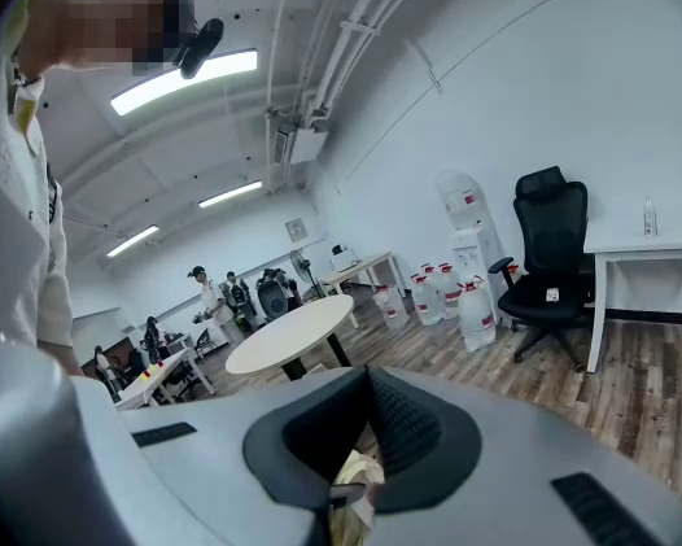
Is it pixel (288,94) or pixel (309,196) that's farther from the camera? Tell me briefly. Of the two, pixel (288,94) and pixel (309,196), the farther is pixel (309,196).
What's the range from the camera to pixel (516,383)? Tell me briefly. Looking through the camera, pixel (516,383) is about 0.9 m away.
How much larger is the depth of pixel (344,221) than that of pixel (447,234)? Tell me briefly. The extra depth of pixel (344,221) over pixel (447,234) is 2.5 m.
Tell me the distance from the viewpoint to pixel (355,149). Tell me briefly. The range from the camera to pixel (355,149) is 2.9 m.
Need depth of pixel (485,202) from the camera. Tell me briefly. The depth of pixel (485,202) is 1.4 m.
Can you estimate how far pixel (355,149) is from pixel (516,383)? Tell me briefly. The actual distance between pixel (516,383) and pixel (355,149) is close to 3.6 m.
